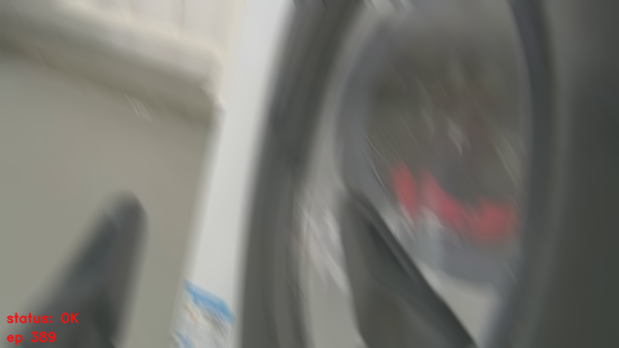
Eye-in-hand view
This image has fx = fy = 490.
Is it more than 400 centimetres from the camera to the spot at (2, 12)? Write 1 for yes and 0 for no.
0

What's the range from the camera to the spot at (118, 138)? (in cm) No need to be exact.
118

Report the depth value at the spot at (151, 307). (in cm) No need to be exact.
77

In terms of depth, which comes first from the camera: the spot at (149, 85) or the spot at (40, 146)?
spot at (40, 146)

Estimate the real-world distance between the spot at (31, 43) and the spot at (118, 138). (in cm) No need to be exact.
50

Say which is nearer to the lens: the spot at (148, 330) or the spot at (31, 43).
spot at (148, 330)

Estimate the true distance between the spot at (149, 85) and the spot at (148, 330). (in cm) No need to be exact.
80

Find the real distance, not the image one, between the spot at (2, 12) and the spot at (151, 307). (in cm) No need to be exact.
125

